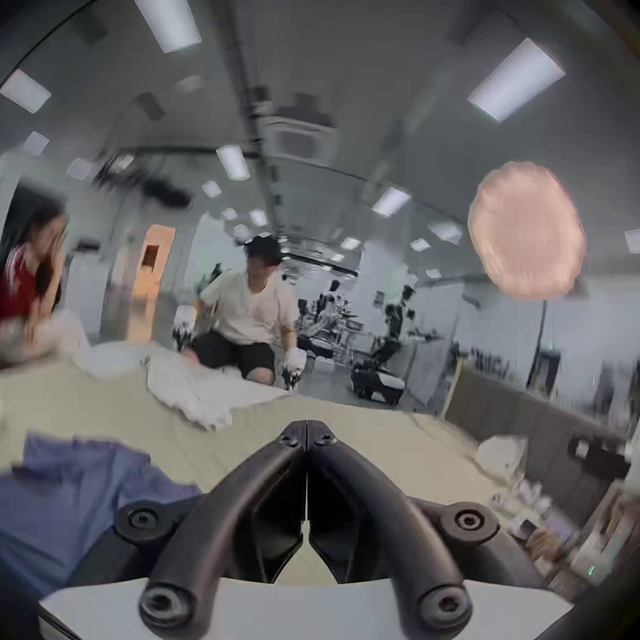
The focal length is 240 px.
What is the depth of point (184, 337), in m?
1.142
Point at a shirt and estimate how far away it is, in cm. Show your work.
Position in the image: (247, 316)
Edges: (216, 309), (296, 306)
Apparent span = √((296 − 216)² + (309 − 306)²) = 80 px
Real span ≈ 50.9 cm
Depth = focal length × real span / apparent span = 240 × 50.9 / 80 = 152.7 cm
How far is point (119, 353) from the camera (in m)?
0.784
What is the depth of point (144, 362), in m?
0.835
